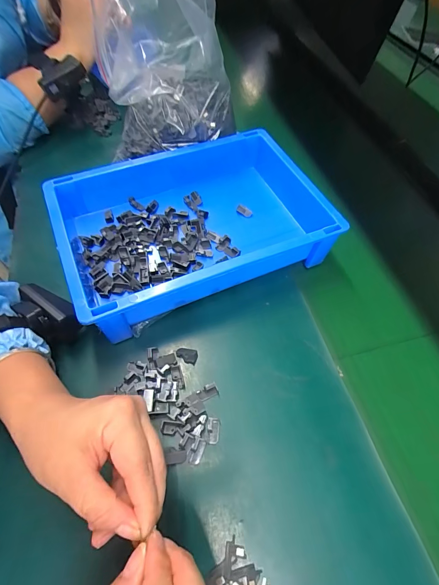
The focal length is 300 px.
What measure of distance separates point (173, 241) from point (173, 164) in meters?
0.108

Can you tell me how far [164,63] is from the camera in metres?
0.470

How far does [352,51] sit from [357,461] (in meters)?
1.000

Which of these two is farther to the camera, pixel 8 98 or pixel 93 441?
pixel 8 98

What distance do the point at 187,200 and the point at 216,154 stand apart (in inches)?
3.01

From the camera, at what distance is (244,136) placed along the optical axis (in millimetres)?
425

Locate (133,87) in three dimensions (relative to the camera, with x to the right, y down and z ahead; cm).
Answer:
(-11.6, -27.6, 40.7)

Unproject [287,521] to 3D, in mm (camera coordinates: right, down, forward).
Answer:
(58, 194, 255)

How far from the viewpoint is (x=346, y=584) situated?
0.233 metres

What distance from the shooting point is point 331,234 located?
343 millimetres

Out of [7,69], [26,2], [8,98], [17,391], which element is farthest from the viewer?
[26,2]

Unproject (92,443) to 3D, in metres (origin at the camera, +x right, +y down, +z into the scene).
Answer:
(-0.078, 0.093, 0.186)

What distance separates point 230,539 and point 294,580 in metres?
0.055

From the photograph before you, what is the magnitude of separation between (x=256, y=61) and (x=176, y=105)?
84.5 centimetres

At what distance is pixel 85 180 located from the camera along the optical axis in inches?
15.02

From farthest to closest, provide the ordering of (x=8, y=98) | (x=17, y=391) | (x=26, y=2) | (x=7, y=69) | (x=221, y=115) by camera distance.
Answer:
(x=26, y=2)
(x=7, y=69)
(x=8, y=98)
(x=221, y=115)
(x=17, y=391)

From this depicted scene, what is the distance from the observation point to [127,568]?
0.544ft

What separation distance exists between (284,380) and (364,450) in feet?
0.304

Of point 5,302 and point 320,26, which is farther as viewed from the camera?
point 320,26

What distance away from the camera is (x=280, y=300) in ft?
1.195

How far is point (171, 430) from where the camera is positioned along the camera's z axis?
0.283 meters

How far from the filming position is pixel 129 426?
0.189 meters

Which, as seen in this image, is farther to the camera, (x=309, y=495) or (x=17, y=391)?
(x=309, y=495)
